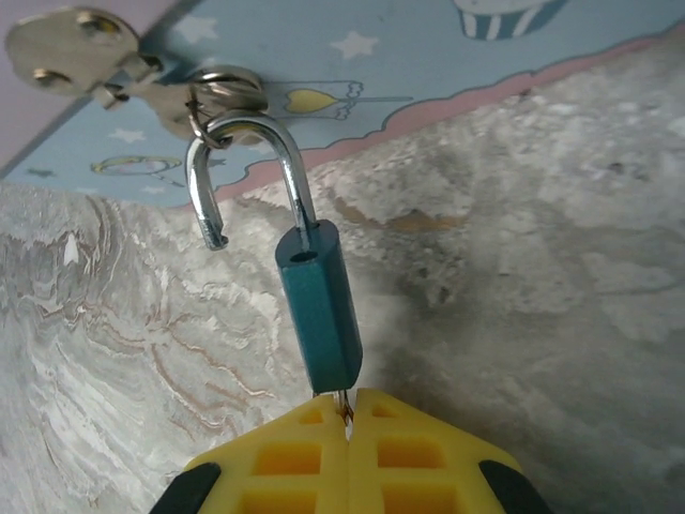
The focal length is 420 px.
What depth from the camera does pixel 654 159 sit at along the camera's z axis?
2.66 inches

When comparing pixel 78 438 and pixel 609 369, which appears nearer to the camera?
pixel 609 369

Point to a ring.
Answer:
(225, 91)

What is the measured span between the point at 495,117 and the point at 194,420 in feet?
0.436

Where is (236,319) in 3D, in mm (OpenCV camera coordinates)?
(-34, 20, 133)

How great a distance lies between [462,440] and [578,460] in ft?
0.069

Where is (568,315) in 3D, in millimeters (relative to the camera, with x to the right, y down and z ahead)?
(40, 10, 74)

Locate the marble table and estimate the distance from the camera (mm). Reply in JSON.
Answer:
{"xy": [514, 268], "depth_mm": 80}

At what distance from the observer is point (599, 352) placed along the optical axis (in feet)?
0.231

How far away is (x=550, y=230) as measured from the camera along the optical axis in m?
0.077

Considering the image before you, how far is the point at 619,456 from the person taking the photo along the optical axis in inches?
2.67

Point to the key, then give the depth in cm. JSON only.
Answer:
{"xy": [344, 402], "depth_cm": 8.4}

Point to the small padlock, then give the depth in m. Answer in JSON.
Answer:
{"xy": [318, 310], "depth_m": 0.072}

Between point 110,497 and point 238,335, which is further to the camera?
point 110,497

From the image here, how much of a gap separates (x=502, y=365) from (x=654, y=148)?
4.6 centimetres

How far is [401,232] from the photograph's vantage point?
3.81 inches

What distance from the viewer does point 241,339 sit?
131 mm

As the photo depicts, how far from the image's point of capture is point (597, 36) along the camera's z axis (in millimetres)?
66

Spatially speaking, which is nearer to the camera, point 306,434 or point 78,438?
point 306,434

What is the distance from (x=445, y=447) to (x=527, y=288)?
3.3cm

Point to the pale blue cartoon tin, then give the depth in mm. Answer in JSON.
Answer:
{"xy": [321, 43], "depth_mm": 62}

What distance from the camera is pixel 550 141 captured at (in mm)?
78
